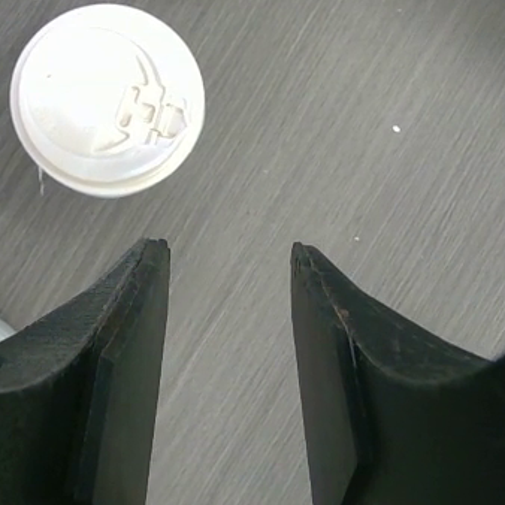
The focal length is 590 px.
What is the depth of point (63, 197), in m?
0.377
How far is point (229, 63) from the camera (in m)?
0.390
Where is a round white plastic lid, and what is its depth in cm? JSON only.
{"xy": [108, 97], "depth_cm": 26.8}
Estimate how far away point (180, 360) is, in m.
0.389
